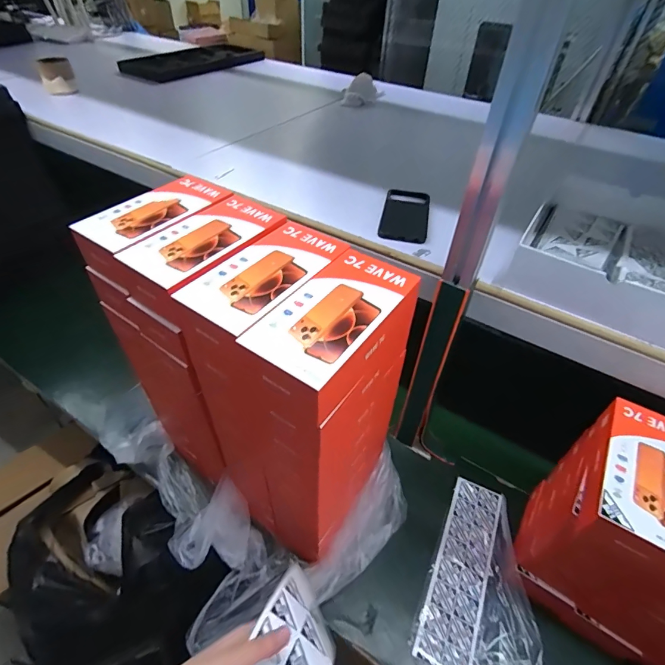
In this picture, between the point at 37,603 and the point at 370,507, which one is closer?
the point at 370,507

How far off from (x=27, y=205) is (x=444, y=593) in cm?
128.7

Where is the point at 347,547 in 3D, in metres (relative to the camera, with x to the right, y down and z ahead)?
(0.026, 0.364, 0.666)

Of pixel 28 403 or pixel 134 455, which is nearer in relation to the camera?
pixel 134 455

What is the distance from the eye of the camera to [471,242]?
0.501 meters

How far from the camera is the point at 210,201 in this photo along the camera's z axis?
519mm

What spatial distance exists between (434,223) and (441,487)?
1.656 ft

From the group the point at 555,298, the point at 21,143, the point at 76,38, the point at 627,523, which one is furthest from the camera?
the point at 76,38

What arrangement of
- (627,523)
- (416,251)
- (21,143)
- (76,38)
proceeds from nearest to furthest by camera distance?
(627,523) → (416,251) → (21,143) → (76,38)

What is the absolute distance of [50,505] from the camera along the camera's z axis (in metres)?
0.982

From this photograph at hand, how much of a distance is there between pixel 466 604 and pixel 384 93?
1337mm

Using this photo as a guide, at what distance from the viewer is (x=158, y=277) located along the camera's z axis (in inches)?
15.67

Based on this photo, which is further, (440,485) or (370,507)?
(440,485)

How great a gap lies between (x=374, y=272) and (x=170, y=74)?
1.345m

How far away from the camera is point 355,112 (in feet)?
3.779

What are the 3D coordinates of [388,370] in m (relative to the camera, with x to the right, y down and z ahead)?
(0.066, 0.045, 0.465)

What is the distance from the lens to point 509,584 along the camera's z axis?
0.658m

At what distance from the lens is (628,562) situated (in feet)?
1.473

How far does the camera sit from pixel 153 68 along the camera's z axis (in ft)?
4.330

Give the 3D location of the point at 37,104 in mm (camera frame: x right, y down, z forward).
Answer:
(-825, -637, 1097)

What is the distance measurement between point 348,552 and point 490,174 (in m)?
0.608

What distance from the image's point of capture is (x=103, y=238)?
0.454m

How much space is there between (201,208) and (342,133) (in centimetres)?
80.9
